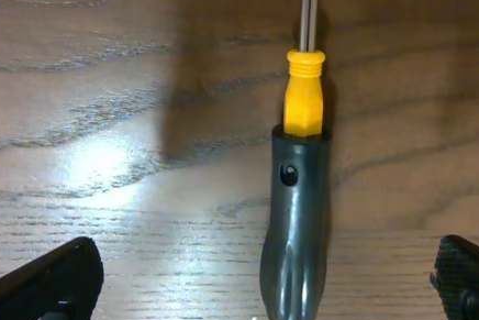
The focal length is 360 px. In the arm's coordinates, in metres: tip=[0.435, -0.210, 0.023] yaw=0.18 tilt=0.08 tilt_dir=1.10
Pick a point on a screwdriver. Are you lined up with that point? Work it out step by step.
Screwdriver: at (292, 262)
Spot straight below the gripper: (256, 199)
Error right in the picture ≈ 0.011 m
Error up in the picture ≈ -0.012 m
Picture right, in the arm's axes = (cos(yaw), sin(yaw)) = (cos(0.18), sin(0.18)) = (0.984, 0.179)
Picture up, in the arm's axes = (-sin(yaw), cos(yaw)) = (-0.179, 0.984)
Move = error right · picture right + error up · picture up = 0.011 · (0.984, 0.179) + (-0.012) · (-0.179, 0.984) = (0.013, -0.010) m
New position = tip + move = (0.435, -0.210) + (0.013, -0.010) = (0.448, -0.220) m
Distance to move = √(0.013² + (-0.010)²) = 0.016 m
Lined up (within 0.02 m)? 0.016 < 0.02, so yes
